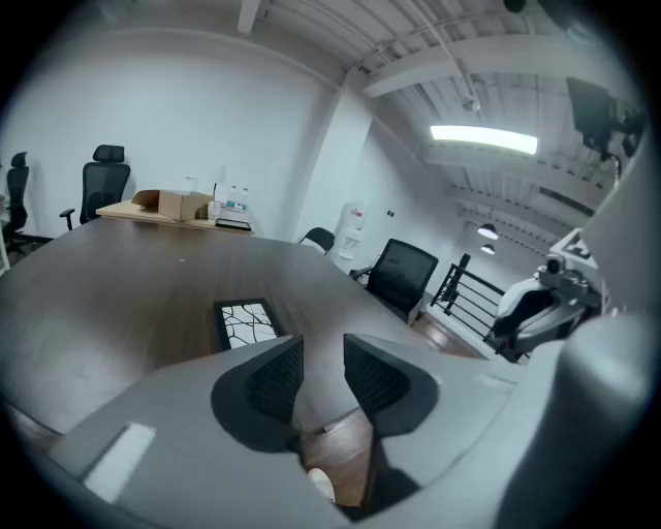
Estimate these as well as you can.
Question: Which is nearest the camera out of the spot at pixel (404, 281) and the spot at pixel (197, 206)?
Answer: The spot at pixel (197, 206).

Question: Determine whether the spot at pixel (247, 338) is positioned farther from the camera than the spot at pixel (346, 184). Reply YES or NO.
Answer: NO.

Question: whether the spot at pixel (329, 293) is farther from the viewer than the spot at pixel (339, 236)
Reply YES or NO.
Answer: NO.

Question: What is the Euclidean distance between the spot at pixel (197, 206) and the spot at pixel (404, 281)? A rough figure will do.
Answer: 142 centimetres.

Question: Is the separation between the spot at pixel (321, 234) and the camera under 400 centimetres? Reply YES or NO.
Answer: YES.

